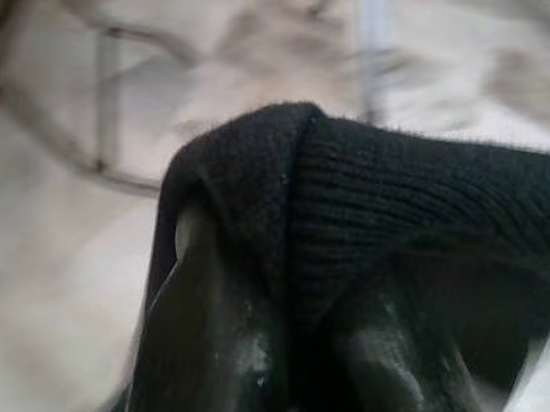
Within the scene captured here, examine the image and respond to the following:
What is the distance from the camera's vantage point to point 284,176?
6.5 cm

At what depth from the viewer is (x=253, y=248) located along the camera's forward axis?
0.205ft

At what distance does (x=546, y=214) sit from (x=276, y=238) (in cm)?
3.1

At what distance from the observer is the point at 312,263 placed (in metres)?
0.062

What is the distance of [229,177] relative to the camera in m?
0.070

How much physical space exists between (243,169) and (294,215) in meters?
0.011

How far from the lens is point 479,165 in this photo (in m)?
0.067

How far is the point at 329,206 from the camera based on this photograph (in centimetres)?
6.3

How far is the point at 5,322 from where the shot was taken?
0.792 meters

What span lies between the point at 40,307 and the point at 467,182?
0.850 meters

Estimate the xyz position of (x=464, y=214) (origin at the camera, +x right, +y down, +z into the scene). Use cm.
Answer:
(2.2, 0.1, 6.4)

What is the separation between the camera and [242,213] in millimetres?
65

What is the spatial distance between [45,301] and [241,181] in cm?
83.5

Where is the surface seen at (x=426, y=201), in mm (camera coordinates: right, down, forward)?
(18, -1, 64)

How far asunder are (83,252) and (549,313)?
0.850 m

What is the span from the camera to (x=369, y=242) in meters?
0.062

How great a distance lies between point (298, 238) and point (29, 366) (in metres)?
0.828

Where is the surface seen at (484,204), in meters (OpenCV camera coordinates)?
(0.024, 0.000, 0.064)
